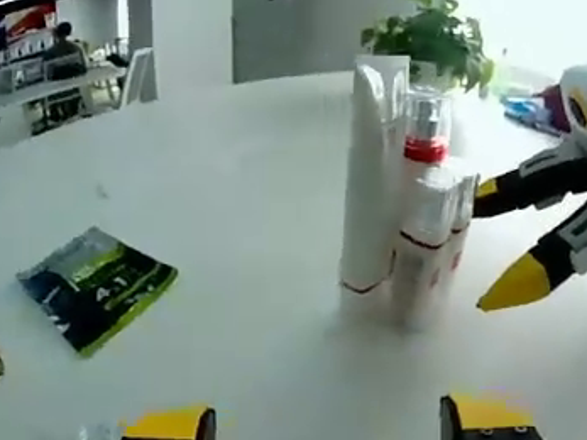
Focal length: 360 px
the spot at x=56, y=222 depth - 39.7 centimeters
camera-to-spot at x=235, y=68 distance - 360.6 centimeters
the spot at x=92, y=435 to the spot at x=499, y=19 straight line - 271.7 centimeters
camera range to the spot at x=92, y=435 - 17.3 centimeters
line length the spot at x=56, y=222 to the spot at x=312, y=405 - 39.3 centimeters
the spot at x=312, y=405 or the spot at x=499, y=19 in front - The spot at x=312, y=405
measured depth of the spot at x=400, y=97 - 20.4 centimeters
